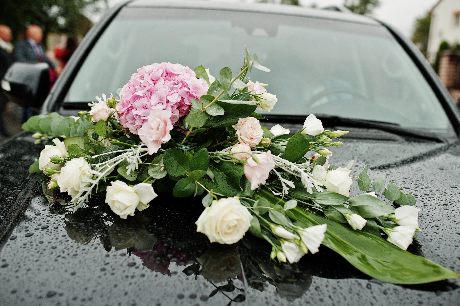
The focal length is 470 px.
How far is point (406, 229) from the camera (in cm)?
82.2
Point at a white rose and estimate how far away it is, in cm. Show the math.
Pixel: (224, 221)
Edges: (196, 229), (250, 214)
Apparent size = sqrt((250 - 196)^2 + (229 - 214)^2) = 56 px
Actual size: about 9.4 cm
Distance = focal length * actual size / apparent size = 470 * 9.4 / 56 = 78.9 cm
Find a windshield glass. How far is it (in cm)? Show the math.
Pixel: (283, 49)
Edges: (98, 41), (426, 82)
Apparent size = sqrt((426 - 98)^2 + (82 - 41)^2) = 331 px
Actual size: about 108.6 cm
Distance = focal length * actual size / apparent size = 470 * 108.6 / 331 = 154.2 cm
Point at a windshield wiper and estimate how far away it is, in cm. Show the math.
Pixel: (361, 125)
Edges: (263, 114), (445, 138)
Apparent size = sqrt((445 - 263)^2 + (138 - 114)^2) = 184 px
Actual size: about 53.2 cm
Distance = focal length * actual size / apparent size = 470 * 53.2 / 184 = 135.9 cm
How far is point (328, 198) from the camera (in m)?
0.874
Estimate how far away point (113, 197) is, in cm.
83.8
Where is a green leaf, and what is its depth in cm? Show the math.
Pixel: (369, 206)
Edges: (348, 201), (393, 211)
Apparent size = sqrt((393 - 348)^2 + (211 - 201)^2) = 46 px
Actual size: about 8.6 cm
Distance = focal length * actual size / apparent size = 470 * 8.6 / 46 = 87.9 cm
